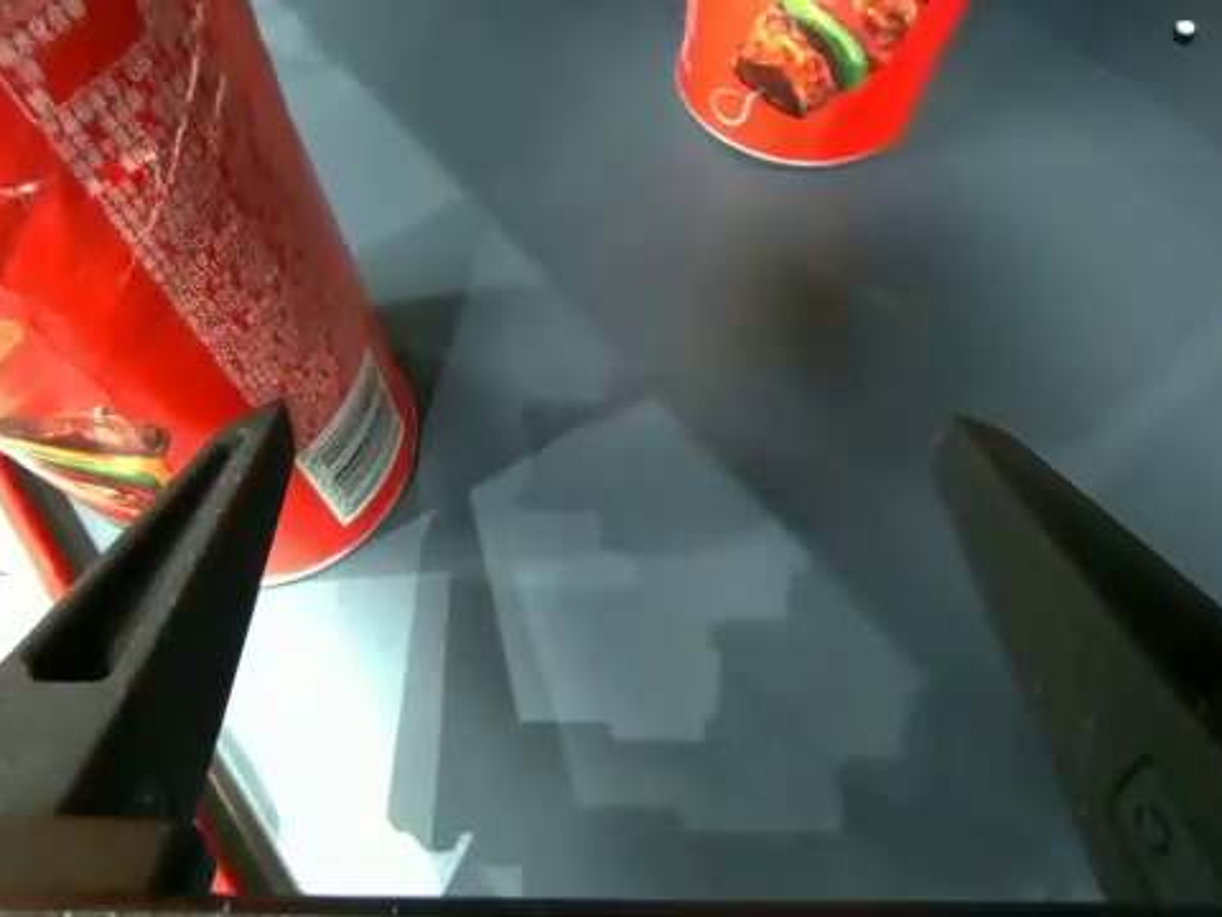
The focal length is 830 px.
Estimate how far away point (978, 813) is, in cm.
16.5
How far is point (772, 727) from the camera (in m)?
0.17
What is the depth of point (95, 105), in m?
0.08
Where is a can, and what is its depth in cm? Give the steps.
Position in the image: (803, 72)
Opposite edges: (678, 82), (927, 82)
Size in pixels = 927 − 678 = 249 px
Physical size ≈ 6.8 cm
Distance = focal length × physical size / size in pixels = 830 × 6.8 / 249 = 22.7 cm
